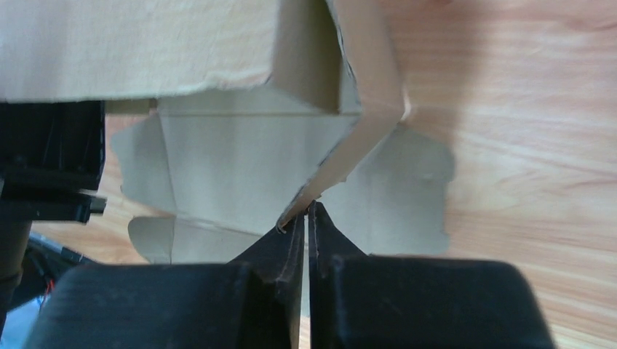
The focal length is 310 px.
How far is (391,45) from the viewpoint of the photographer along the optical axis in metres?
0.160

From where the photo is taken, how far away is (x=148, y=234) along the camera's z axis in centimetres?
29.5

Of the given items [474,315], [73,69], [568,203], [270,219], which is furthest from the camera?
[270,219]

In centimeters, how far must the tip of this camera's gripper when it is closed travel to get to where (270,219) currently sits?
8.3

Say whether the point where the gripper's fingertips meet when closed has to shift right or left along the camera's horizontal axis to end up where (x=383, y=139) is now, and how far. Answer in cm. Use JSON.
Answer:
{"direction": "right", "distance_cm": 5.0}

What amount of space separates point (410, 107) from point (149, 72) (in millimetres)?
125

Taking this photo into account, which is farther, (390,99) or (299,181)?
(299,181)

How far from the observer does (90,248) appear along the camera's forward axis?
1.180 ft

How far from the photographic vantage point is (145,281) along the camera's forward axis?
0.033m

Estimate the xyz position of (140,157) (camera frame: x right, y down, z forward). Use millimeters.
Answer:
(-146, -14, 275)

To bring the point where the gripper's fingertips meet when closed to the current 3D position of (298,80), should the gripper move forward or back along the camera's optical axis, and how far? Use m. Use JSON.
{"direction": "back", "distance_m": 0.057}

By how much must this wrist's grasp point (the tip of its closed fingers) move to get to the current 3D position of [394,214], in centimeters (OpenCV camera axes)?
(5.9, 0.7, 3.7)

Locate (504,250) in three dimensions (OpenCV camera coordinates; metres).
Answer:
(0.106, 0.041, 0.164)

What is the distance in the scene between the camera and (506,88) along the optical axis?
0.475 feet

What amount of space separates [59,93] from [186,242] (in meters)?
0.175

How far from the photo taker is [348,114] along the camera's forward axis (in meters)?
0.182

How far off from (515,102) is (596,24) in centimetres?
3.9

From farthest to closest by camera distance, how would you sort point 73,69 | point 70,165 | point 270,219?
point 270,219
point 70,165
point 73,69

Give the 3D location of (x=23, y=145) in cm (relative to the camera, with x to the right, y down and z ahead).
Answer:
(-14.6, -1.4, 16.0)

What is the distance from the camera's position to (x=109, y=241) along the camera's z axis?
337 millimetres

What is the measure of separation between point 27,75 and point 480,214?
0.749 ft

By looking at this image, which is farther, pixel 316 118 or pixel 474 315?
pixel 316 118

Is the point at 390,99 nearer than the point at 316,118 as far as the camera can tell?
Yes

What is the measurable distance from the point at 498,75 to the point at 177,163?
228 mm

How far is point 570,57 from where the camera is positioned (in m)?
0.132

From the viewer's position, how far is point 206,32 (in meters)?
0.090

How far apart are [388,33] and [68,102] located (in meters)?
0.184
